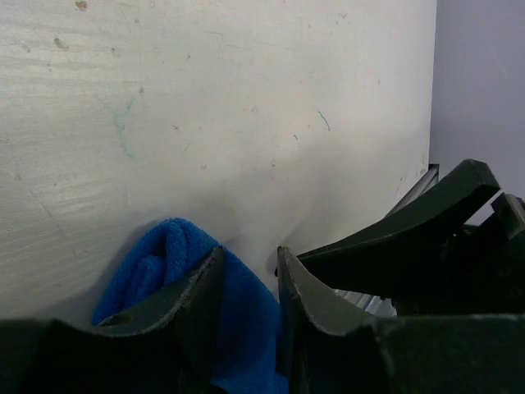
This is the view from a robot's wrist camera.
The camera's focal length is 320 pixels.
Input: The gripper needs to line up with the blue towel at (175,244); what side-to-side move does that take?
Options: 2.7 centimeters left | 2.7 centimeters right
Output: 2.7 centimeters left
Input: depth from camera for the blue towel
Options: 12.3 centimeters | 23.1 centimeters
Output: 12.3 centimeters
